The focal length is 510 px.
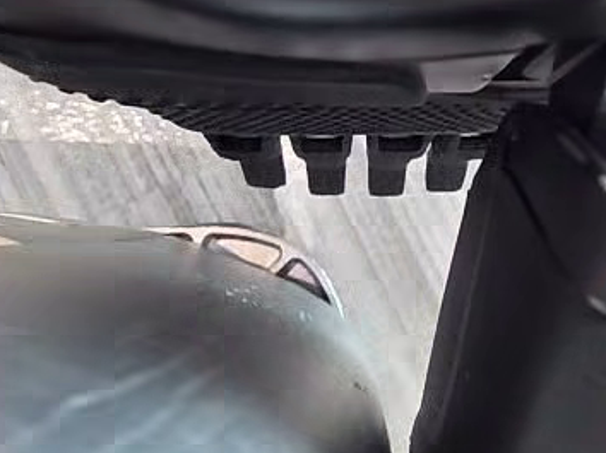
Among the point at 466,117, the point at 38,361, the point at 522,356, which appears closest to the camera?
the point at 522,356

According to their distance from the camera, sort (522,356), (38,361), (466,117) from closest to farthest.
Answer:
(522,356)
(466,117)
(38,361)

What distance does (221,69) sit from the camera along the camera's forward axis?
0.061 metres

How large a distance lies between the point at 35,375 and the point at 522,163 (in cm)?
9.3

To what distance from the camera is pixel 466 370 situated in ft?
0.192

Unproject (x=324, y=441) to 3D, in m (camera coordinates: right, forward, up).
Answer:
(0.004, 0.101, -0.043)

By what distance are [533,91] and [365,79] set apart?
21 millimetres

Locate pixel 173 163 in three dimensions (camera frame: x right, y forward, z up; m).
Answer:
(-0.143, 0.588, 0.070)

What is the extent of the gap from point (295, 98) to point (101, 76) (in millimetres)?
24

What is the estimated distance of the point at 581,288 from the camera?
0.144ft

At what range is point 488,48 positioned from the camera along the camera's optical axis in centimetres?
5.2

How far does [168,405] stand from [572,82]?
87mm

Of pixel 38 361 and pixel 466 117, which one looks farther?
pixel 38 361

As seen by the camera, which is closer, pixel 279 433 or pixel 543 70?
pixel 543 70

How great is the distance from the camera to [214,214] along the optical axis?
59.0cm

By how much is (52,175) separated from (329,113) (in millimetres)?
584

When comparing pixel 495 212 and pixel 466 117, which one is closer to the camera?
pixel 495 212

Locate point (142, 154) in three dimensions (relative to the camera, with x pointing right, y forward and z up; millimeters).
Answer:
(-176, 589, 79)

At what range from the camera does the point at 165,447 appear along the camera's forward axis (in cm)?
8.8

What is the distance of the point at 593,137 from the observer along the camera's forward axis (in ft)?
0.156

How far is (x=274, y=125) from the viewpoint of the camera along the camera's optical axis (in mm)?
92

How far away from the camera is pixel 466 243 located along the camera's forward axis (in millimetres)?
66
